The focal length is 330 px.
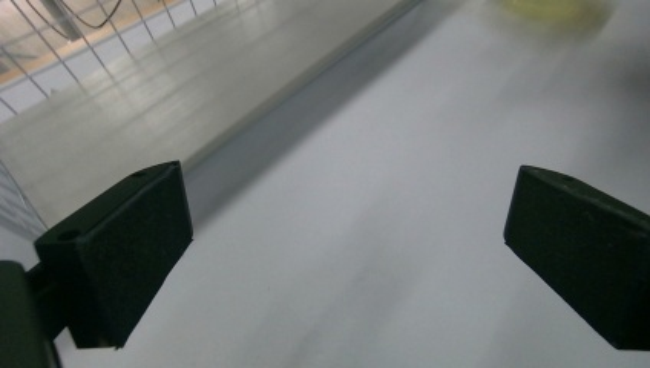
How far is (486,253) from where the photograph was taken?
18.9 cm

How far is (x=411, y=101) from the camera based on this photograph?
0.265 m

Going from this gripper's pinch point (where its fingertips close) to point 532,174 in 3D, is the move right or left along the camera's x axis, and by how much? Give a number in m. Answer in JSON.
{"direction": "right", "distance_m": 0.042}

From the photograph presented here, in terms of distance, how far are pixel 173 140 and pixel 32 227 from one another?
97mm

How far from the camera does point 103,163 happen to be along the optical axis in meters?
0.226

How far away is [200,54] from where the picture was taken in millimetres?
292

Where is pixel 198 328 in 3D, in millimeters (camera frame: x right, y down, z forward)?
(-67, 76, 174)

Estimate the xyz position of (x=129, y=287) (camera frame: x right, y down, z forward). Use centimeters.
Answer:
(-4.1, 2.2, 6.9)

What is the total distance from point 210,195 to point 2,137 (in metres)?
0.172

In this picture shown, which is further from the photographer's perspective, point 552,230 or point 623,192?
point 623,192

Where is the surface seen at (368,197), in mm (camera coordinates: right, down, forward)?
(28, 8, 216)

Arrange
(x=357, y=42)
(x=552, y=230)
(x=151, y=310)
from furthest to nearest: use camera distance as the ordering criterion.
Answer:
(x=357, y=42)
(x=151, y=310)
(x=552, y=230)

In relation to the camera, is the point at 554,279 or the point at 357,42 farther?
the point at 357,42

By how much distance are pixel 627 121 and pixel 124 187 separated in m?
0.317

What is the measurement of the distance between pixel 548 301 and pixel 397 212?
91 millimetres

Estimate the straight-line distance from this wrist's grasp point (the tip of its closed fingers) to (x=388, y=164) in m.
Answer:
0.124

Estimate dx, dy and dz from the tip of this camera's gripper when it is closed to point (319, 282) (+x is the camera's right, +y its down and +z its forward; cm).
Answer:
(-1.3, 5.3, 7.3)

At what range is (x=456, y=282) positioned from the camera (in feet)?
0.593

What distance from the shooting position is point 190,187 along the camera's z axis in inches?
8.94

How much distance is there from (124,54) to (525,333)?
14.61 inches

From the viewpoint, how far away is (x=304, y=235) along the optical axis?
20.2cm

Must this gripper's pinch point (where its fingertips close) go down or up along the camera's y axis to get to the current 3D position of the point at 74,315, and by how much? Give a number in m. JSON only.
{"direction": "down", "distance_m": 0.023}

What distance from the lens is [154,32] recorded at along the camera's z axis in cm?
32.4

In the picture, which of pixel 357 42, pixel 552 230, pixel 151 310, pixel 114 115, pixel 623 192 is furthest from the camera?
pixel 357 42

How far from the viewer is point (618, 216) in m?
0.063

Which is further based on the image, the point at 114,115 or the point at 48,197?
the point at 114,115

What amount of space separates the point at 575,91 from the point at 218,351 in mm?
313
